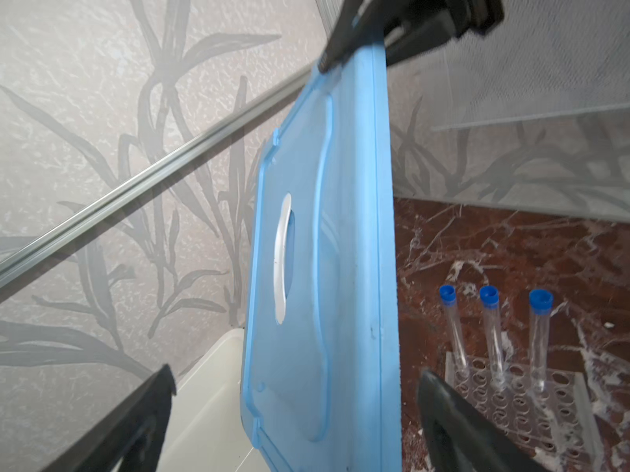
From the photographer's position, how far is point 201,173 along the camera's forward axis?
56.3 centimetres

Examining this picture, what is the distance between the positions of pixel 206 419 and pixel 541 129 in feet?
2.422

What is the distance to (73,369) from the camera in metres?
0.477

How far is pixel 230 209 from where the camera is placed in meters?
0.618

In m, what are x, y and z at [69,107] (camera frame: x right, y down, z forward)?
(-0.416, -0.202, 0.413)

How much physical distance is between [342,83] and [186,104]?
46.3 cm

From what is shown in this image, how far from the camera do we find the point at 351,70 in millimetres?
180

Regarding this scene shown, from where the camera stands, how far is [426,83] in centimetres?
62.6

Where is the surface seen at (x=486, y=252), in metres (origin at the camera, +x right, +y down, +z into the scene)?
(0.322, 0.030, 0.531)

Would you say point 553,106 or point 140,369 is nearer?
point 553,106

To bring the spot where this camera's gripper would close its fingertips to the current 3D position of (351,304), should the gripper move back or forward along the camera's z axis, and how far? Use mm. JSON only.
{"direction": "forward", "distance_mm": 47}

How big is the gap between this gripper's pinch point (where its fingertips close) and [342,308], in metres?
0.063

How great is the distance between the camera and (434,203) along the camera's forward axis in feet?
2.282

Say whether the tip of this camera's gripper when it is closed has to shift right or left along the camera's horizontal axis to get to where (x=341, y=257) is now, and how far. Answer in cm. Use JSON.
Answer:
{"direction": "right", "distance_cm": 2.4}

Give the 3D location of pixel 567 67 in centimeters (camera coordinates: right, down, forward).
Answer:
(40.2, -25.3, 45.9)

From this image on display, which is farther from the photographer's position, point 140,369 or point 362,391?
point 140,369

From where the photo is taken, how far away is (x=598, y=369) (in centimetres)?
34.5

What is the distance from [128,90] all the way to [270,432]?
0.561 metres

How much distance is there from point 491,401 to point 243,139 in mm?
619

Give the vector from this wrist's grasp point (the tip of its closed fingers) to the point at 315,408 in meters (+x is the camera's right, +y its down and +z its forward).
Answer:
(0.008, 0.048, 0.070)

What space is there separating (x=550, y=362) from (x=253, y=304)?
38.6cm

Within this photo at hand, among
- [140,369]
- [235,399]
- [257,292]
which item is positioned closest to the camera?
[257,292]

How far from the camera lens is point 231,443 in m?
0.389

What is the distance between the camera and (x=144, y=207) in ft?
1.661

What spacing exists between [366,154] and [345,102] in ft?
0.159

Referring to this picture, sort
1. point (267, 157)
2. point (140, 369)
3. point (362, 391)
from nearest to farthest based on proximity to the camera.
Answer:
point (362, 391)
point (267, 157)
point (140, 369)

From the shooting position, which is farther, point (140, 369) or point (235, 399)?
point (140, 369)
